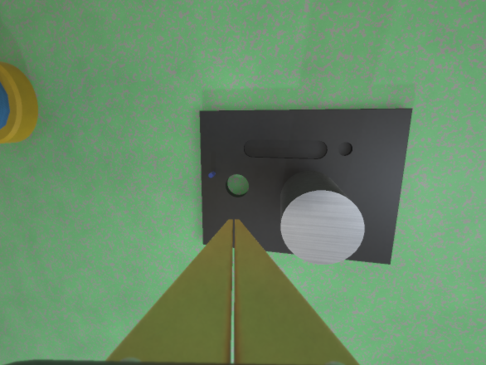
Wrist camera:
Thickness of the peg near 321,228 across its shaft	5 cm
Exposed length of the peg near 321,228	6 cm
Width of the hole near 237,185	2 cm
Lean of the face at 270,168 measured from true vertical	90 deg
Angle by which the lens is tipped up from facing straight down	17 deg
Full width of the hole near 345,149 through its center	1 cm
